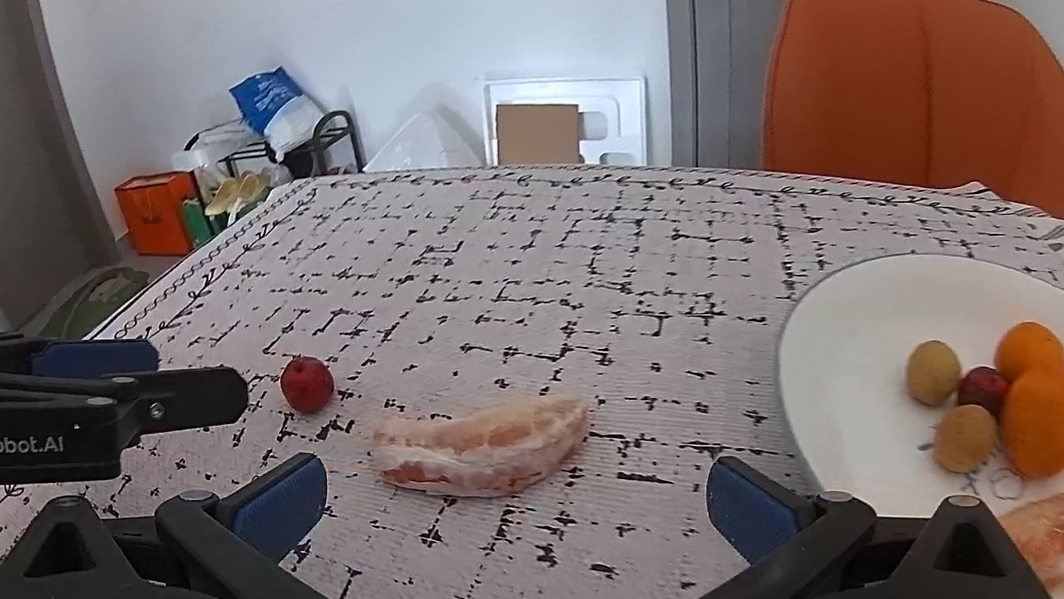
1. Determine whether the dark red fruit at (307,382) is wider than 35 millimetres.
no
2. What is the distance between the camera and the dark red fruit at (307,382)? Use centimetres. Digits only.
24.7
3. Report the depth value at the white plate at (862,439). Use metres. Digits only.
0.196
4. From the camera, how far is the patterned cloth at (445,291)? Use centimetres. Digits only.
33.0
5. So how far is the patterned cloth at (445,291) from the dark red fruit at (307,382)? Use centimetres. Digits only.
10.6
